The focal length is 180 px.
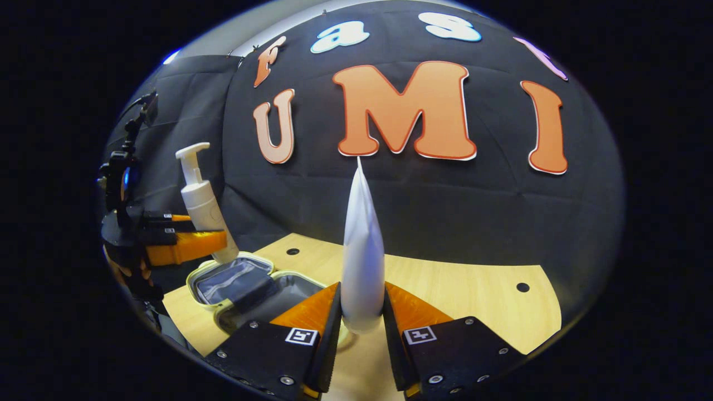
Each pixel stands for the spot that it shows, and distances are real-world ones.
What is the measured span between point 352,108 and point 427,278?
56.4 centimetres

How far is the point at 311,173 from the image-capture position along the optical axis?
54.2 centimetres

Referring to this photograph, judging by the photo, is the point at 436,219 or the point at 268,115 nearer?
the point at 436,219

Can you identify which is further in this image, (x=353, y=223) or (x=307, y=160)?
(x=307, y=160)

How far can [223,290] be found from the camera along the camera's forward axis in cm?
31.6

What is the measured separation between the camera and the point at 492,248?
404mm

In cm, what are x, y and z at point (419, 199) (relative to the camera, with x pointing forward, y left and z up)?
(43.9, -15.7, 1.7)

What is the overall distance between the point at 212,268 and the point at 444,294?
2.224 ft

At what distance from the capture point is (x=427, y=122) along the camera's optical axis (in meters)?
0.34

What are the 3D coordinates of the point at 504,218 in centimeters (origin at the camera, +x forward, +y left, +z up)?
(35.2, -38.4, -3.7)

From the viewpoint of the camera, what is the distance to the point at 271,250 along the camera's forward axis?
2.034ft

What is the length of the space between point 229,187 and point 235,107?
0.49m

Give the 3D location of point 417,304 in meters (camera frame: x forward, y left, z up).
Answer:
(0.096, -0.039, -0.074)

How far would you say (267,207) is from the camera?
724 millimetres

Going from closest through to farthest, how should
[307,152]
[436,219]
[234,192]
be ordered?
[436,219] → [307,152] → [234,192]

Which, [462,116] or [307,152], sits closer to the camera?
[462,116]

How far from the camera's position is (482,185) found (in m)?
0.35

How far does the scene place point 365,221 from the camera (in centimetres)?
9.2

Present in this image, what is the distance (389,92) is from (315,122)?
0.768ft

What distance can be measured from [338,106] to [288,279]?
0.54 metres

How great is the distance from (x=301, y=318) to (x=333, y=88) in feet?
1.80

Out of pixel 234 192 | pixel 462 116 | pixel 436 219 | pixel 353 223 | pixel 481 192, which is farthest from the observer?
pixel 234 192

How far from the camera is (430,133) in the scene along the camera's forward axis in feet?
1.16
